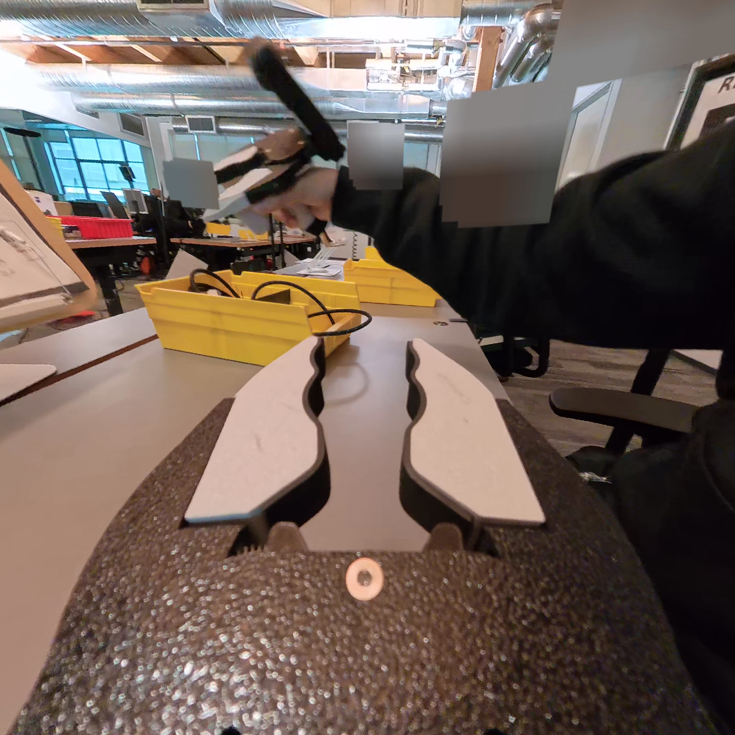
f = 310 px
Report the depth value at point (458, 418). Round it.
It's about 9 centimetres away.
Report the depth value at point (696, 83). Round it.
It's about 54 centimetres away.
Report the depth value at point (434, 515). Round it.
It's about 7 centimetres away.
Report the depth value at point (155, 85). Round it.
It's about 494 centimetres away.
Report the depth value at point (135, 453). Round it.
It's about 28 centimetres away.
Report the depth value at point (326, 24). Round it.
It's about 284 centimetres away.
